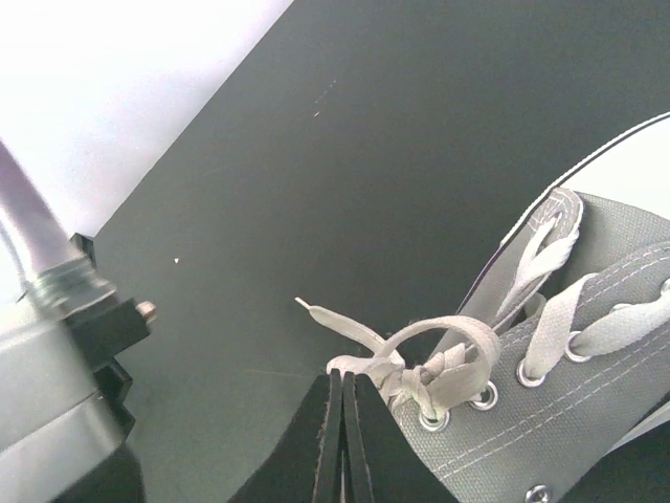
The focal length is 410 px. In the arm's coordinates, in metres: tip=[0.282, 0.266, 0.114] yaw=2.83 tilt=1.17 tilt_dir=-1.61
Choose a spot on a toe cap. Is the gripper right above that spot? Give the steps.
Toe cap: pixel (639, 168)
Where the gripper would land: (422, 434)
Gap right in the image ≈ 0.089 m
Gap up in the image ≈ 0.085 m
Image right, in the arm's axes = (cos(yaw), sin(yaw)) = (cos(2.83), sin(2.83)) = (-0.952, 0.307)
Image up, in the arm's axes = (-sin(yaw), cos(yaw)) = (-0.307, -0.952)
Move = gap right × image right + gap up × image up = 0.089 × (-0.952, 0.307) + 0.085 × (-0.307, -0.952) = (-0.111, -0.054) m
Target = tip + move = (0.282, 0.266) + (-0.111, -0.054) = (0.171, 0.212) m
Distance to move = √((-0.111)² + (-0.054)²) = 0.123 m
Lined up (within 0.02 m)? 0.123 ≥ 0.02, so no
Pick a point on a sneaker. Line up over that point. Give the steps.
Sneaker: pixel (597, 419)
Where the gripper would land: (422, 434)
Gap right in the image ≈ 0.047 m
Gap up in the image ≈ 0.002 m
Image right, in the arm's axes = (cos(yaw), sin(yaw)) = (cos(2.83), sin(2.83)) = (-0.952, 0.307)
Image up, in the arm's axes = (-sin(yaw), cos(yaw)) = (-0.307, -0.952)
Move = gap right × image right + gap up × image up = 0.047 × (-0.952, 0.307) + 0.002 × (-0.307, -0.952) = (-0.045, 0.013) m
Target = tip + move = (0.282, 0.266) + (-0.045, 0.013) = (0.237, 0.279) m
Distance to move = √((-0.045)² + 0.013²) = 0.047 m
Already lined up (within 0.02 m)? 0.047 ≥ 0.02, so no
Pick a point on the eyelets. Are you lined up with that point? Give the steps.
Eyelets: pixel (488, 395)
Where the gripper would land: (422, 434)
Gap right in the image ≈ 0.020 m
Gap up in the image ≈ 0.010 m
Image right, in the arm's axes = (cos(yaw), sin(yaw)) = (cos(2.83), sin(2.83)) = (-0.952, 0.307)
Image up, in the arm's axes = (-sin(yaw), cos(yaw)) = (-0.307, -0.952)
Move = gap right × image right + gap up × image up = 0.020 × (-0.952, 0.307) + 0.010 × (-0.307, -0.952) = (-0.022, -0.003) m
Target = tip + move = (0.282, 0.266) + (-0.022, -0.003) = (0.260, 0.263) m
Distance to move = √((-0.022)² + (-0.003)²) = 0.022 m
Lined up (within 0.02 m)? 0.022 ≥ 0.02, so no
